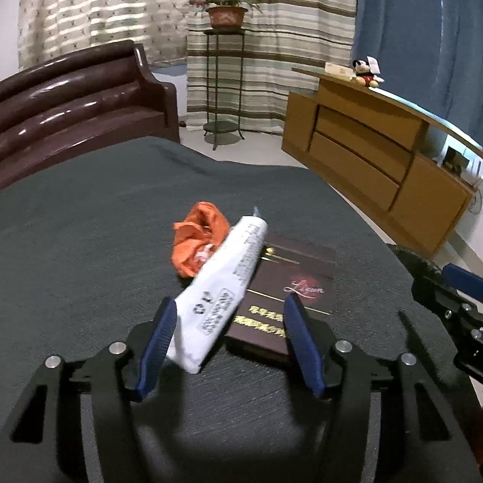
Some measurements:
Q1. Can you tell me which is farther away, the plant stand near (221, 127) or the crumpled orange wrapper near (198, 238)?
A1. The plant stand.

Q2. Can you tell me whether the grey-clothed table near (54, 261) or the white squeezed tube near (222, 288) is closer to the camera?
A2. The white squeezed tube.

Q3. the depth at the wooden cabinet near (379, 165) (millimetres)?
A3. 941mm.

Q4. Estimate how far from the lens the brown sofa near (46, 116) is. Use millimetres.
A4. 1081mm.

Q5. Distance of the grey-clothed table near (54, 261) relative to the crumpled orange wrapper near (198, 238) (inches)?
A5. 5.4in.

